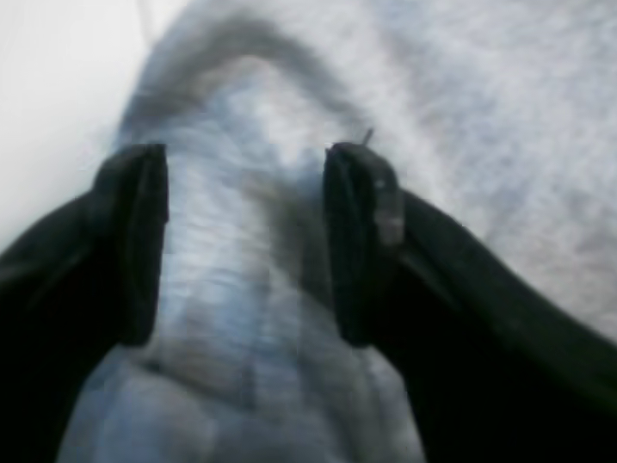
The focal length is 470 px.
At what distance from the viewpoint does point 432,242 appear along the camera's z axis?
0.080 m

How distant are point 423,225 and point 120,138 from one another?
0.097m

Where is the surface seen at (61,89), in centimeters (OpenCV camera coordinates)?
(-7.6, -4.4, 13.4)

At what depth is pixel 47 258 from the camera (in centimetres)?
7.1

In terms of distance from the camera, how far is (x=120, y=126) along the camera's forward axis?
13.7cm

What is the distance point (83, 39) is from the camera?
0.137 m

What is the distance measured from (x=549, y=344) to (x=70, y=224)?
7.5 cm

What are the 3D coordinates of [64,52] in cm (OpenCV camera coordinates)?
(-7.6, -5.6, 13.5)

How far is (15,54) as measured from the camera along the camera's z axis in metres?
0.130

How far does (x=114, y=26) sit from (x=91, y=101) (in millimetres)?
26

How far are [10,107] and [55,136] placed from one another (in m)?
0.016

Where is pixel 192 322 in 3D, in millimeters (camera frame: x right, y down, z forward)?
(-32, 25, 125)

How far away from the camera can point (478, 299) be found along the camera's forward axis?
0.068 metres

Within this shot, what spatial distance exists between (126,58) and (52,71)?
23mm

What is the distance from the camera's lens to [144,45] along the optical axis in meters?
0.143

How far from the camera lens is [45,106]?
13.2 centimetres

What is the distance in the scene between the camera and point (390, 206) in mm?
82
